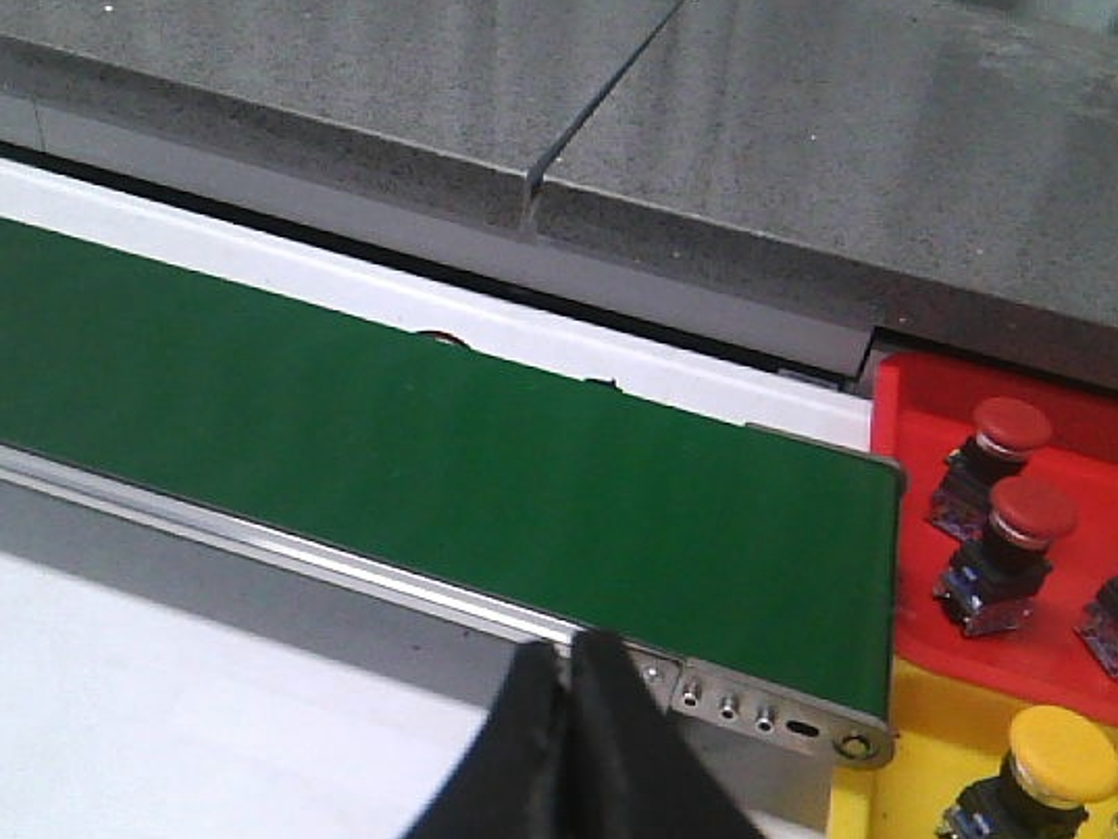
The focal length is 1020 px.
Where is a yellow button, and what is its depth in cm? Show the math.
Position in the image: (1062, 750)
Endpoints: (1012, 754), (1116, 754)
Apparent size = 1116 − 1012 = 104 px
Real size ≈ 3.6 cm
Depth = focal length × real size / apparent size = 1020 × 3.6 / 104 = 35.3 cm
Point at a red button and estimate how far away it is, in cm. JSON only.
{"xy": [1012, 423], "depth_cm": 51.2}
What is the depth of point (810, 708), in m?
0.376
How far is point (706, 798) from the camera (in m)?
0.079
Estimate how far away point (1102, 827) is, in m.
0.427
